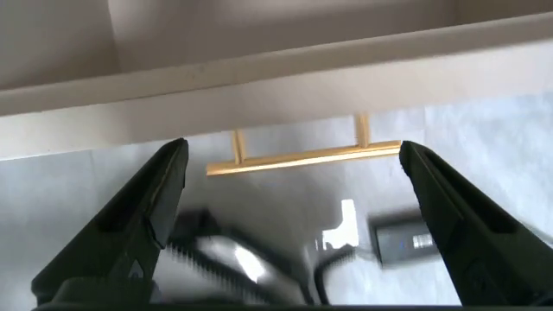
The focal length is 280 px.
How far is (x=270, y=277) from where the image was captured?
46.0 cm

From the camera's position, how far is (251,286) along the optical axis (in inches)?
17.91

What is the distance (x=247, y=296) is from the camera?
45.6 centimetres
